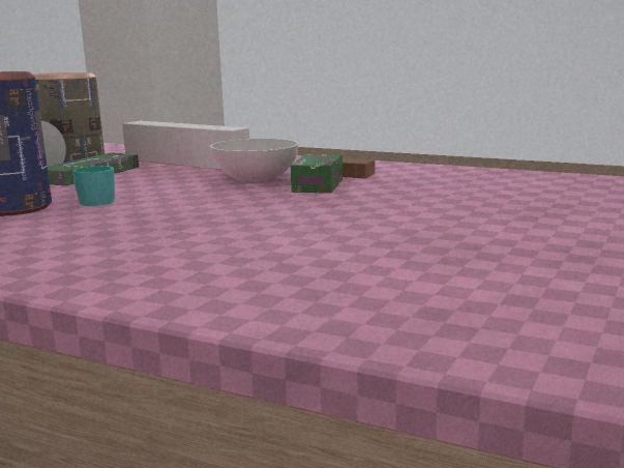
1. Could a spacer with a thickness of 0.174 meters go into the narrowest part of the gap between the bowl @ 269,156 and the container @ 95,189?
no
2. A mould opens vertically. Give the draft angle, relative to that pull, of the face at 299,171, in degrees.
1
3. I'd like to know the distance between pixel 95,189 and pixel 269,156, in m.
0.174
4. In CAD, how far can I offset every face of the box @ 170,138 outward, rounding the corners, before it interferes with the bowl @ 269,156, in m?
0.016
